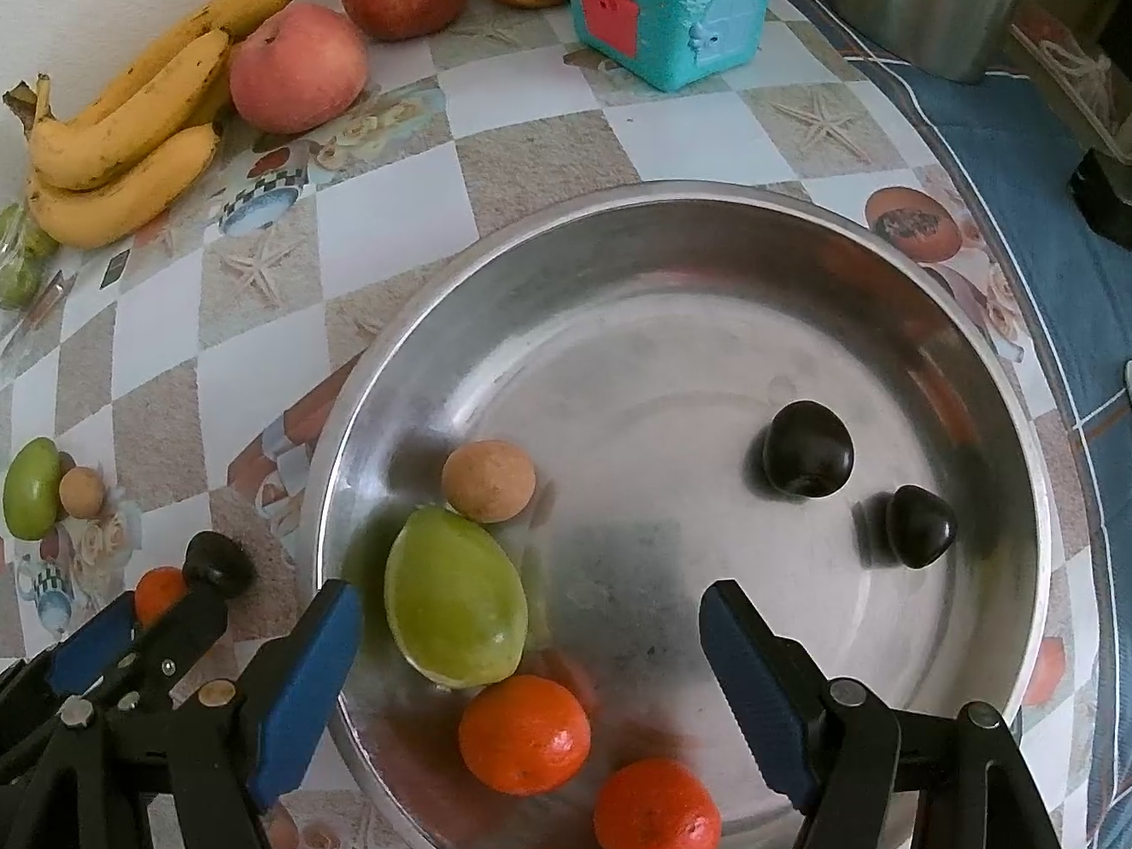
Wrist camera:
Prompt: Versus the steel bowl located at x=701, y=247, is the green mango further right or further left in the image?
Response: left

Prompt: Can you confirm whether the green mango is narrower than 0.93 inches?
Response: no

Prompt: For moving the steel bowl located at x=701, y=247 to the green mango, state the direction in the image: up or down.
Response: down

